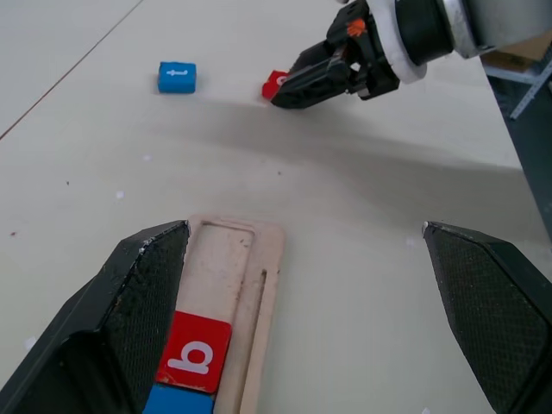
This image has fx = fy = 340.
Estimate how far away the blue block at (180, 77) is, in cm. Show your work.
Real size ≈ 2.9 cm
Endpoints: (158, 77), (195, 77)
Size in pixels = 195 - 158 = 37 px
Depth = focal length · real size / size in pixels = 340 · 2.9 / 37 = 26.6 cm
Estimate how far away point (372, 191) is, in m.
0.236
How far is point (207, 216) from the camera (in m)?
0.203
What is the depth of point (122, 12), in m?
0.340
